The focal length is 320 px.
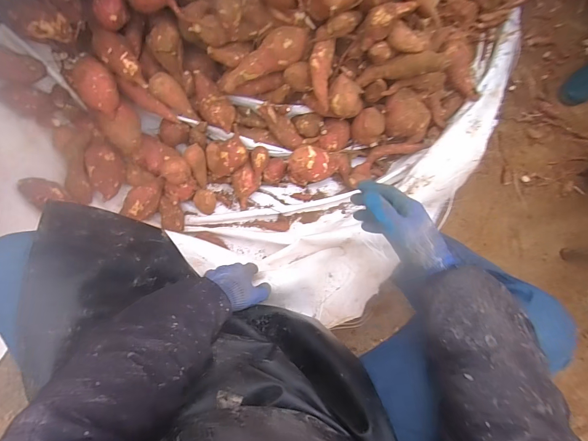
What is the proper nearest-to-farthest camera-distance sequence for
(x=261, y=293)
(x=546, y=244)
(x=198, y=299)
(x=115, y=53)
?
(x=198, y=299) → (x=261, y=293) → (x=115, y=53) → (x=546, y=244)

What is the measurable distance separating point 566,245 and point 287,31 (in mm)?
978

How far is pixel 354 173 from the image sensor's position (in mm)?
863

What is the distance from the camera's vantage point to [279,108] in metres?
0.765

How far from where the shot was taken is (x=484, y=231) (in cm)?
95.0

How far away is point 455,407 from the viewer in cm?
34.3

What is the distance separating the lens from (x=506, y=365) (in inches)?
12.68

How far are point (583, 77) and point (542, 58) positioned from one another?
0.162m

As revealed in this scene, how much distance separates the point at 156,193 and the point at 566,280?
1211 millimetres

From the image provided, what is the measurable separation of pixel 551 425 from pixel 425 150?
67.6 centimetres

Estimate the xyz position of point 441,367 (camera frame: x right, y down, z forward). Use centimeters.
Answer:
(17.0, 16.9, 36.3)

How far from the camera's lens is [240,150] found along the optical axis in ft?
2.540

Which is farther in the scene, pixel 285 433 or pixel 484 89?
pixel 484 89

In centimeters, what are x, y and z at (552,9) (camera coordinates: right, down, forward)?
(87.7, -71.8, 107.4)

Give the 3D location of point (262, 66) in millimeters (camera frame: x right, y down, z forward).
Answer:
(-70, -337, 688)

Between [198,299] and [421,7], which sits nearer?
[198,299]

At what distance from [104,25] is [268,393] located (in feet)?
2.414

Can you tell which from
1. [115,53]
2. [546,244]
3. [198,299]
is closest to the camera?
[198,299]

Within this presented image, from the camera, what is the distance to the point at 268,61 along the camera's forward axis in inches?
26.87

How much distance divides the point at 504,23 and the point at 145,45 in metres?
1.029

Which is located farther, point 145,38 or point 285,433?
point 145,38

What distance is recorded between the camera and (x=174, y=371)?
359 mm

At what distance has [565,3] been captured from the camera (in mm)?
1057
